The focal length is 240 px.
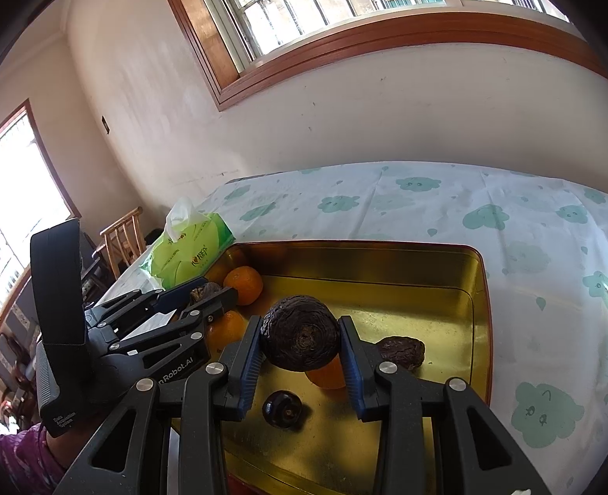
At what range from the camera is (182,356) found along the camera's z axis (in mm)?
109

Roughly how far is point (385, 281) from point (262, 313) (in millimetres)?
119

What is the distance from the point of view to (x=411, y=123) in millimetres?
424

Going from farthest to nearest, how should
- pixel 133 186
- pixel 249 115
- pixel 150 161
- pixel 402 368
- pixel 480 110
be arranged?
pixel 133 186 → pixel 150 161 → pixel 249 115 → pixel 480 110 → pixel 402 368

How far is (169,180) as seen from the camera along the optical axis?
135.0 centimetres

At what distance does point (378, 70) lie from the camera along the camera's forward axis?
382 millimetres

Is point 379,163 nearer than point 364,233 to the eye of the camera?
No

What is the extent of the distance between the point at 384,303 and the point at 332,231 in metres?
0.128

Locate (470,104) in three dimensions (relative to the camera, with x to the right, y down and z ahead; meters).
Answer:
(0.319, -0.280, 0.316)

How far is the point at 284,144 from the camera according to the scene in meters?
0.671

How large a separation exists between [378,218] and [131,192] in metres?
2.815

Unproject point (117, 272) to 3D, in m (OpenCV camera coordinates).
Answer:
(-1.068, 0.127, 1.062)

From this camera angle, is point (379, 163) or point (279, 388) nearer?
point (279, 388)

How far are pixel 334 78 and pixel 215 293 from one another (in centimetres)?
52.2

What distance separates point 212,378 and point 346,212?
0.908ft

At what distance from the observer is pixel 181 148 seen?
1021mm

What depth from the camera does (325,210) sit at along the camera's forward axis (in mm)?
338

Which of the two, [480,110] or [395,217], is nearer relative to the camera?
[395,217]

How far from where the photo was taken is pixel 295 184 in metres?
0.450

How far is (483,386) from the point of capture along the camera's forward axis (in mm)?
74

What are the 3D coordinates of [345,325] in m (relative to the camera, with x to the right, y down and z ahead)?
(0.020, 0.036, 0.106)

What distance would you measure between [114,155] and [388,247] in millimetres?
2911

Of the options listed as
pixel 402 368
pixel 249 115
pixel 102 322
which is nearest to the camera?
pixel 402 368
